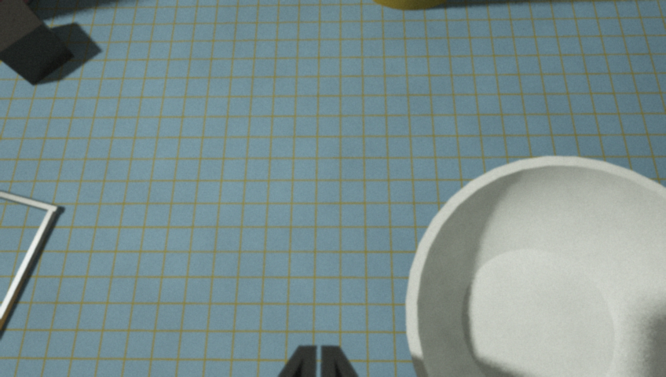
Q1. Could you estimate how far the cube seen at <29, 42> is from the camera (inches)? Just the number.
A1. 6.8

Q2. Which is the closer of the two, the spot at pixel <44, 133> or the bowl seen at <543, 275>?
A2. bowl seen at <543, 275>

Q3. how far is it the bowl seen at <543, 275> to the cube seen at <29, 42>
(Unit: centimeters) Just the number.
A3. 21.7

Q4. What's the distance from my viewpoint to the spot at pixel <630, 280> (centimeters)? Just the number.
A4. 14.5

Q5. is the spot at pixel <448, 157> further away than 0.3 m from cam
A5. No.

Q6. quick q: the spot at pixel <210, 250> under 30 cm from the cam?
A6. Yes.

